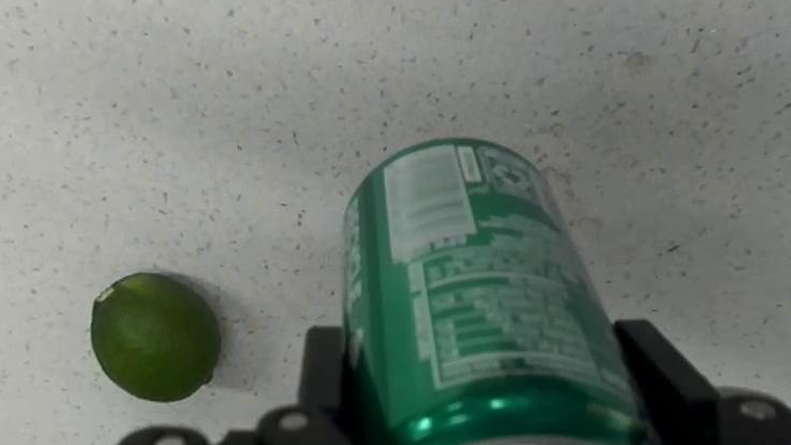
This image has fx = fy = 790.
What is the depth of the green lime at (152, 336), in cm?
37.6
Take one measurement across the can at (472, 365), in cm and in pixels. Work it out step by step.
Real size ≈ 5.1 cm
Edges: (358, 411), (605, 313)
Size in the image = sqrt((605 - 358)^2 + (411 - 313)^2) = 266 px
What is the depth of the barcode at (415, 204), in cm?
17.6
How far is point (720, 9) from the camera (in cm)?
32.2
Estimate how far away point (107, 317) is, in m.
0.369
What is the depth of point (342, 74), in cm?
34.3
